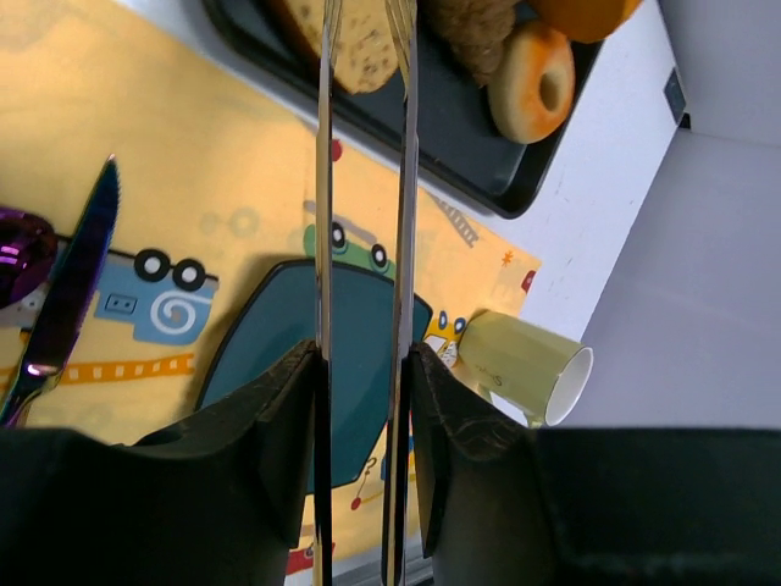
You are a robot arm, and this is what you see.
Operator: Does moving the donut seen at (532, 84) a short way to the right in the image take it farther from the bread seen at (367, 61)?
Robot: Yes
Operator: Which way do you tap the donut seen at (532, 84), left or right in this view, to open the gap between it and the bread seen at (367, 61)?
Robot: Right
